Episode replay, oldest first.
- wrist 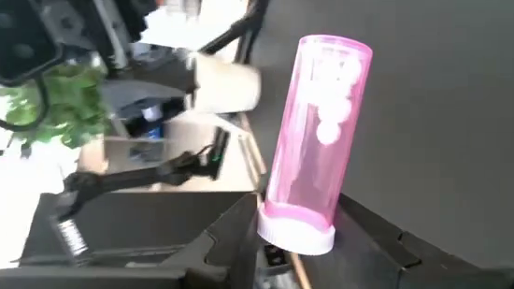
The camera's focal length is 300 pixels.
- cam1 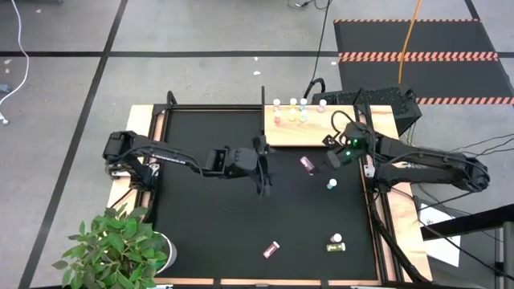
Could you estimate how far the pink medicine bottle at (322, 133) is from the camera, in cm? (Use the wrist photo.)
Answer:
Approximately 8.7 cm.
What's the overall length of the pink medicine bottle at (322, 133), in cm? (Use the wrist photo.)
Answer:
Approximately 6.3 cm.
